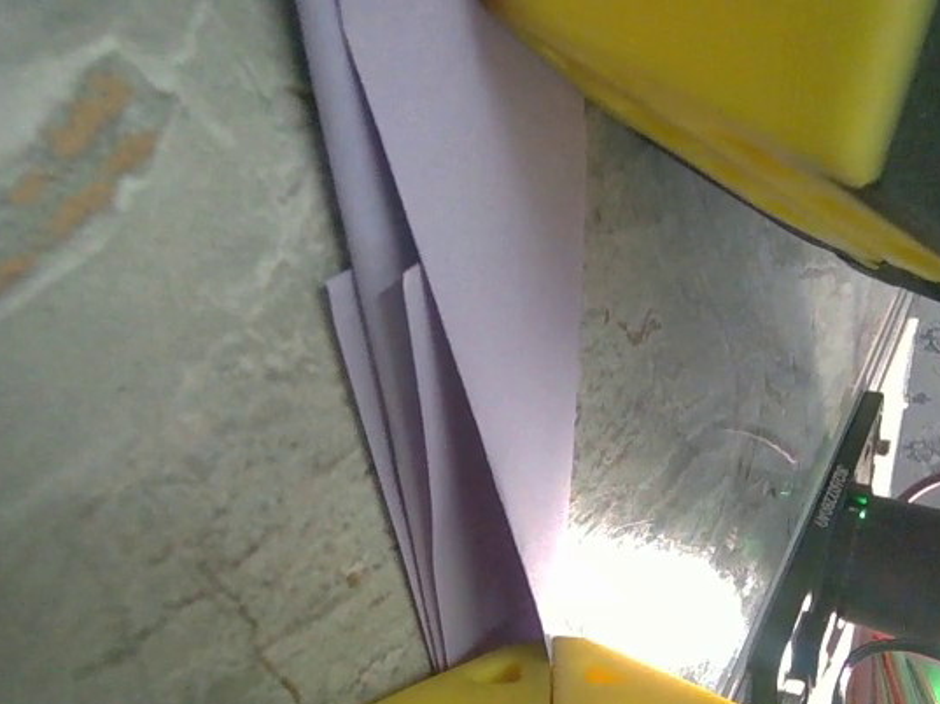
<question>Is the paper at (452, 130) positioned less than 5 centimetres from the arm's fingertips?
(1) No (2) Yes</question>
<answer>(1) No</answer>
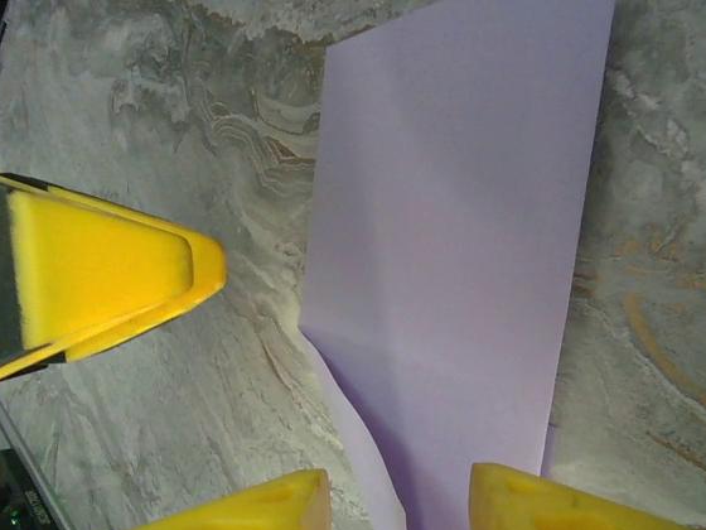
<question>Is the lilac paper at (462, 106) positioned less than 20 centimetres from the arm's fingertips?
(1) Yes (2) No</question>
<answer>(1) Yes</answer>
